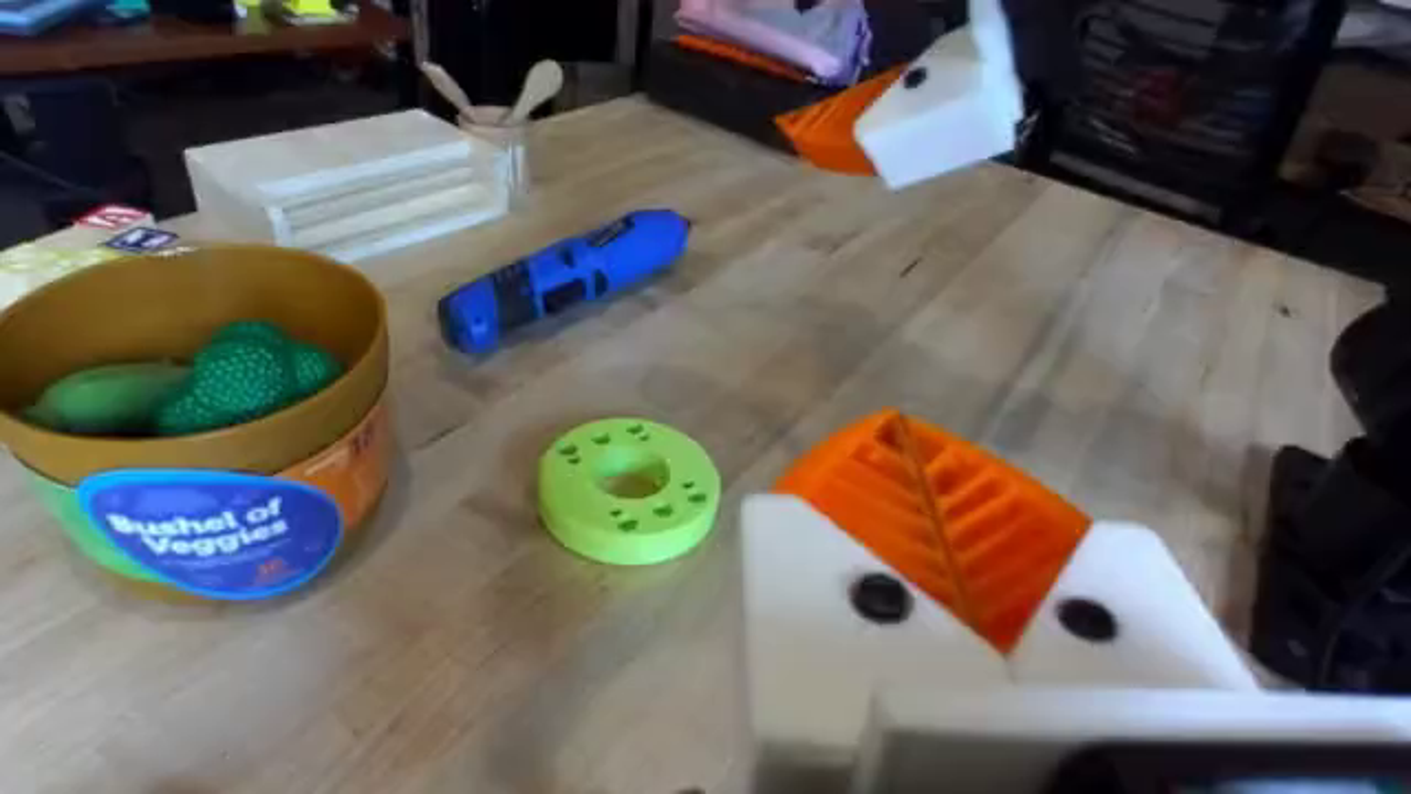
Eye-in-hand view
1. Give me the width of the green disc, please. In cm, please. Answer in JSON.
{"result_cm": 8.6}
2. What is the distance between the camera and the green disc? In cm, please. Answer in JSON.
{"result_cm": 40.7}
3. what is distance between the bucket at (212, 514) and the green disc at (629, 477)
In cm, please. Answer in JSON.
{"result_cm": 18.4}
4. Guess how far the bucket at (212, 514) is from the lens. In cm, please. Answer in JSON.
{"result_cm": 28.1}
